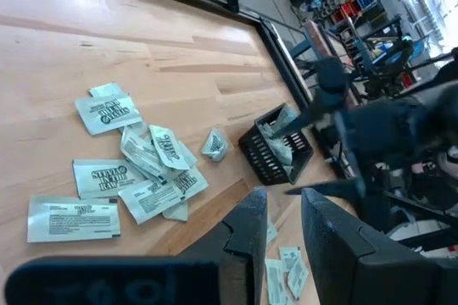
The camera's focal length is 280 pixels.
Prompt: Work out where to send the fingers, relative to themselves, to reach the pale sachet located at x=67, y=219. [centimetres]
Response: 15.9 left, 6.2 down, 8.2 forward

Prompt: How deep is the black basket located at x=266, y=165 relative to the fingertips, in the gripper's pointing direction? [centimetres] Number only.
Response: 30.2

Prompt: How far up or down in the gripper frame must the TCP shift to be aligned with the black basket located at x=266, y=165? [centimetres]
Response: 10.7 down

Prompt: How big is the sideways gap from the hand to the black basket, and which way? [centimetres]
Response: 0.4 left

